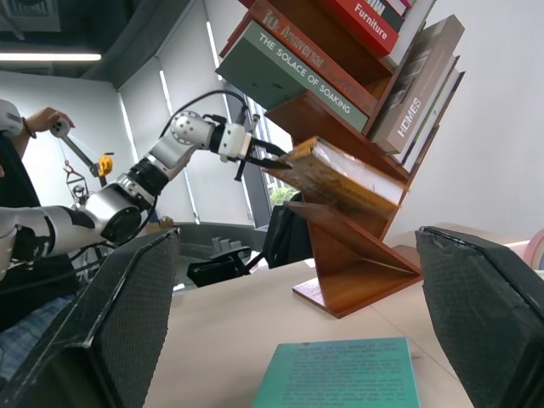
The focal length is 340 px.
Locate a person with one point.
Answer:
(26, 195)

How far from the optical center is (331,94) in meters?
0.457

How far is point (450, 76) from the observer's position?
1.764 ft

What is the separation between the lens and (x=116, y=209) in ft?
1.579

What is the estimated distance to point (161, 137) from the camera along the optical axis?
0.551m

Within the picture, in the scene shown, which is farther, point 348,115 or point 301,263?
point 301,263

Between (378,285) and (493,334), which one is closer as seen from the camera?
(493,334)

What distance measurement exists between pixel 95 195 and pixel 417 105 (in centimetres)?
49.0

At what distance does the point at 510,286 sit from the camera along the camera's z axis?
0.211 ft

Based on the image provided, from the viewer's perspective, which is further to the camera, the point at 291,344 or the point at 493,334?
the point at 291,344

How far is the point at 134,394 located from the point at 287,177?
0.477 metres

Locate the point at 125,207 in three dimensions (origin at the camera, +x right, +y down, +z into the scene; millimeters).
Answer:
(-207, 6, 489)

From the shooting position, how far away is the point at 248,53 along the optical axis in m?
0.433

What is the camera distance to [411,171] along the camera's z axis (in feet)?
1.720

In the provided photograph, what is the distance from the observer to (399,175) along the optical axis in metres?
0.519

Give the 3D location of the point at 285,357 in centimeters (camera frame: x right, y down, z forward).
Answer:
(2.0, 16.9, 36.7)

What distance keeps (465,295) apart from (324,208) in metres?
0.436

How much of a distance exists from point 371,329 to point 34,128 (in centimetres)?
88.6
